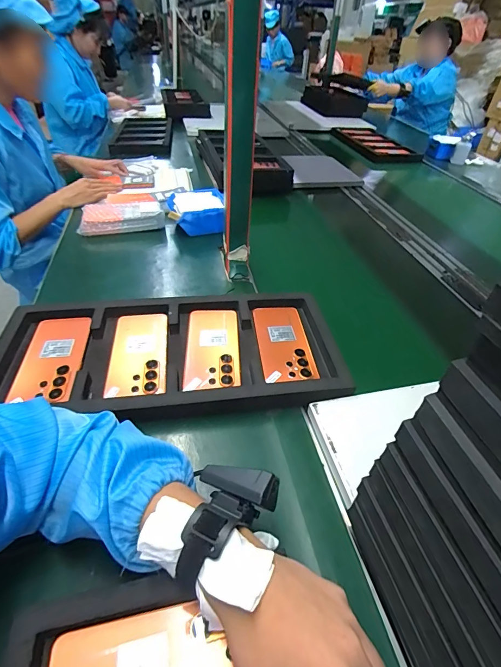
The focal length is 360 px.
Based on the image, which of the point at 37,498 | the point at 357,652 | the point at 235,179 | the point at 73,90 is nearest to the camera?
the point at 357,652

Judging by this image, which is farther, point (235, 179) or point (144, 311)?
point (235, 179)

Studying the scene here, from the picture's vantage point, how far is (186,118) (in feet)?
5.427

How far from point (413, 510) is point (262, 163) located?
101.2cm

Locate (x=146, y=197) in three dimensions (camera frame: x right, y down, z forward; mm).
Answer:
(-270, -358, 925)

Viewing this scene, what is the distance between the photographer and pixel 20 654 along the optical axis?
0.279 m

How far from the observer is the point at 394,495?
0.300 metres

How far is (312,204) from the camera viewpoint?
3.770 ft

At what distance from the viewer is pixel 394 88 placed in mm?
1863

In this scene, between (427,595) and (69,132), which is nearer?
(427,595)

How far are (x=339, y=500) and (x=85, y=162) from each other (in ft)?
3.664

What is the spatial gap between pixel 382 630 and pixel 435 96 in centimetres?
245.4

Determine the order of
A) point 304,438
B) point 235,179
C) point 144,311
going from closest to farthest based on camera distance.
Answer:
point 304,438 < point 144,311 < point 235,179

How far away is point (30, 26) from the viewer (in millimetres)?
726

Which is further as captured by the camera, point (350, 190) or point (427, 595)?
point (350, 190)

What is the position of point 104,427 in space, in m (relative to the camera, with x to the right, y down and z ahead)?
(-0.144, 0.092, 0.361)

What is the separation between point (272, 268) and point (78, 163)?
687 millimetres

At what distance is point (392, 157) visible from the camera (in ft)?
4.871

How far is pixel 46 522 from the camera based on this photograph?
0.339m

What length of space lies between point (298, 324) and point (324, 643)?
15.98 inches

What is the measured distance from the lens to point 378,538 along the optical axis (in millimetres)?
322

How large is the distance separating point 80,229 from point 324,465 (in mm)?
702

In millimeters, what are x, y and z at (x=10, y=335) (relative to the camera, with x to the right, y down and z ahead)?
(-354, 2, 538)
